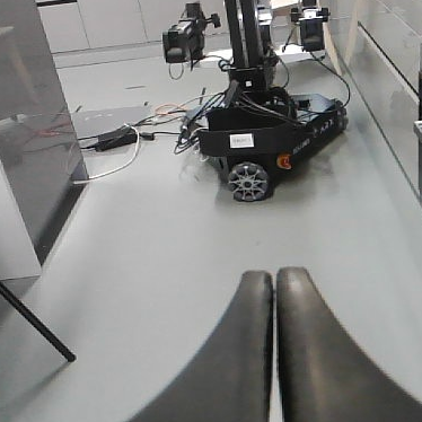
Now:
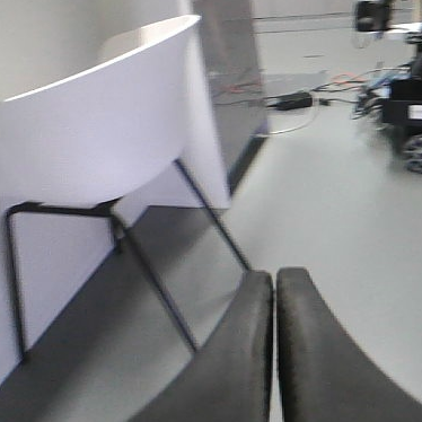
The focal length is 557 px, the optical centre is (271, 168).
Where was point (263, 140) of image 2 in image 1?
[82, 187]
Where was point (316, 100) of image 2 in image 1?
[140, 136]
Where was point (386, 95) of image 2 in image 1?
[207, 125]
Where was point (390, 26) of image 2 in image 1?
[205, 54]
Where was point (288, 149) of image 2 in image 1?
[110, 193]
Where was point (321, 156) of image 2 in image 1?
[146, 196]
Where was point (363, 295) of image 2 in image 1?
[196, 349]
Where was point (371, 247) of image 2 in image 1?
[202, 292]
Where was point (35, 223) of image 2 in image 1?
out of view
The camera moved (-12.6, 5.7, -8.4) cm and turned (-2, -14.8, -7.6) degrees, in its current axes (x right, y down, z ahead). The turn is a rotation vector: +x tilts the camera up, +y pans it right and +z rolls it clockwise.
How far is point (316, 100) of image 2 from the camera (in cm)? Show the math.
Match in image 1: (140, 136)
Lens distortion: small
With the camera's turn undone = (140, 136) rotated by (2, 14.8, 7.6) degrees = (292, 110)
Shift in x = 292 - 316 = -24 px
Pixels from centre = 292 - 271 = 21 px
Depth = (focal length * move right - pixels from centre * move ahead) / shift = (557 * (-12.6) - 21 * (-8.4)) / (-24) = (-7018.2 - (-176.4)) / (-24) = -6841.8 / (-24) = 285.1 cm
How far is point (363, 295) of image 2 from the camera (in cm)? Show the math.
Match in image 1: (196, 349)
Lens distortion: small
With the camera's turn undone = (196, 349) rotated by (2, 14.8, 7.6) degrees = (319, 325)
Shift in x = 319 - 363 = -44 px
Pixels from centre = 319 - 271 = 48 px
Depth = (focal length * move right - pixels from centre * move ahead) / shift = (557 * (-12.6) - 48 * (-8.4)) / (-44) = (-7018.2 - (-403.2)) / (-44) = -6615 / (-44) = 150.3 cm
